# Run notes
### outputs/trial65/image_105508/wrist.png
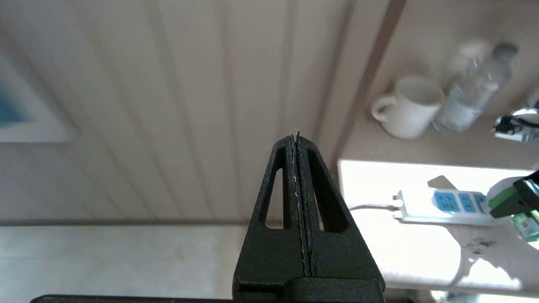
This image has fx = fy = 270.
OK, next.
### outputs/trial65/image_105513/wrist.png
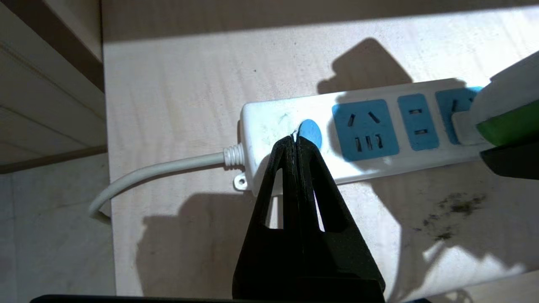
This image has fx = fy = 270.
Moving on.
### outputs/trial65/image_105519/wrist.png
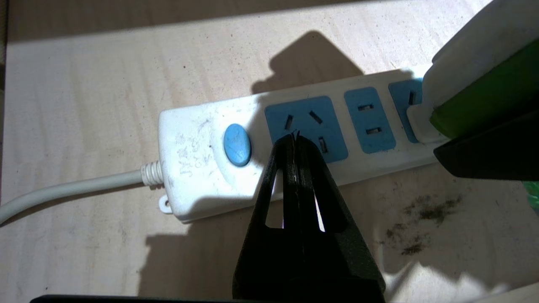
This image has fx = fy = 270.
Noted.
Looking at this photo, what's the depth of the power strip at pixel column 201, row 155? 5.4 inches
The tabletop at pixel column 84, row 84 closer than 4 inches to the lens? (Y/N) N
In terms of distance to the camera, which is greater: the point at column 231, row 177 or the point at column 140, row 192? the point at column 140, row 192
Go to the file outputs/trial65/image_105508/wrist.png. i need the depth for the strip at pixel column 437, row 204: 17.7 inches
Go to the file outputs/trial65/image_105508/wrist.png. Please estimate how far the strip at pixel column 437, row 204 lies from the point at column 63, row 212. 50.7 inches
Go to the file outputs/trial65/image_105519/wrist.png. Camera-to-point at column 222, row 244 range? 6.0 inches
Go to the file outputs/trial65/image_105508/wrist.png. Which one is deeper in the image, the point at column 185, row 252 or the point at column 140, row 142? the point at column 185, row 252
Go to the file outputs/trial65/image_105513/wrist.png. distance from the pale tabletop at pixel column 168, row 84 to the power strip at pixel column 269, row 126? 3.5 inches
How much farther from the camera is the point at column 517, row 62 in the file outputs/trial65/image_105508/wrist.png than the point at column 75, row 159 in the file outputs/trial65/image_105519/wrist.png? 14.0 inches
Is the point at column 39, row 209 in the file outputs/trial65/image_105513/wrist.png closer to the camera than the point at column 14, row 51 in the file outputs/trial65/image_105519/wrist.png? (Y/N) N
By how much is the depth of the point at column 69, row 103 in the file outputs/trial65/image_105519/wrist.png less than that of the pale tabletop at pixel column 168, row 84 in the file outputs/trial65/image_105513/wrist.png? 1.2 inches
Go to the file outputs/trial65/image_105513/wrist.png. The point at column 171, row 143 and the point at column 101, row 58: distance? 3.3 inches
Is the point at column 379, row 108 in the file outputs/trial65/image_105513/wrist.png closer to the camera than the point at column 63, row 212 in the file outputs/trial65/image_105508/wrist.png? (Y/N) Y
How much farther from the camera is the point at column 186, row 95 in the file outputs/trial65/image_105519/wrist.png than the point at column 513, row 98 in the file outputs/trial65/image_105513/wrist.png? 2.3 inches
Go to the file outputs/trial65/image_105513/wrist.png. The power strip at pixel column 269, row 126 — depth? 6.6 inches
